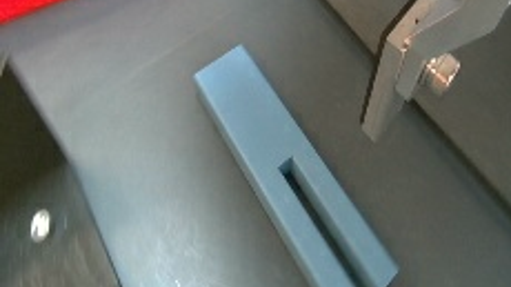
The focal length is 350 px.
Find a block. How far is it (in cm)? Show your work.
Location: (336, 250)
Edge pixels: (265, 206), (327, 170)
Apparent span = √((327 - 265)² + (206 - 170)²) = 72 px
Physical span ≈ 4.1 cm
Distance = focal length · physical span / apparent span = 350 · 4.1 / 72 = 19.9 cm
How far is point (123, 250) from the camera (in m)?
0.195
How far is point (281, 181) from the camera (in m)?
0.205
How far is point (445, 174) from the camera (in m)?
0.233
